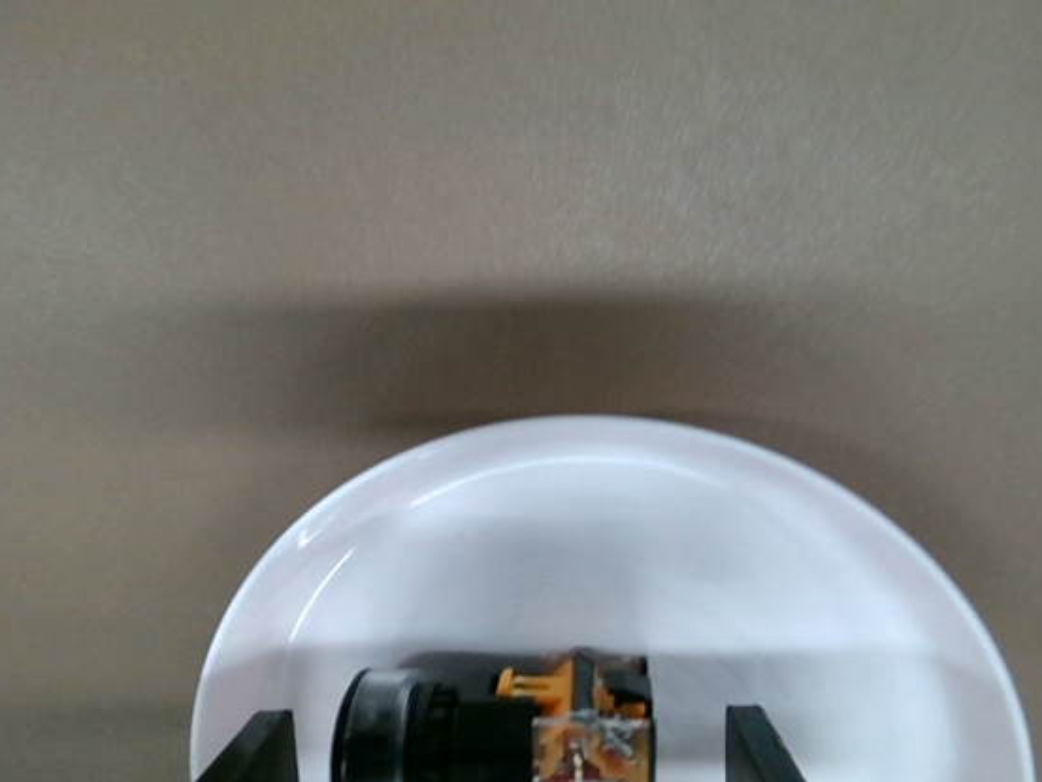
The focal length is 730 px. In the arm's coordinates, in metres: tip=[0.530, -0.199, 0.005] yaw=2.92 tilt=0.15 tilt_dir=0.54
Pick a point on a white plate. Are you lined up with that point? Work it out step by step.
White plate: at (677, 545)
Spot straight below the gripper: (510, 720)
Error right in the image ≈ 0.036 m
Error up in the image ≈ 0.040 m
Image right, in the arm's axes = (cos(yaw), sin(yaw)) = (cos(2.92), sin(2.92)) = (-0.976, 0.220)
Image up, in the arm's axes = (-sin(yaw), cos(yaw)) = (-0.220, -0.976)
Move = error right * image right + error up * image up = 0.036 * (-0.976, 0.220) + 0.040 * (-0.220, -0.976) = (-0.044, -0.031) m
Goal = tip + move = (0.530, -0.199) + (-0.044, -0.031) = (0.486, -0.230) m
Distance to move = sqrt((-0.044)^2 + (-0.031)^2) = 0.054 m
Lined up (within 0.02 m)? 0.054 >= 0.02, so no
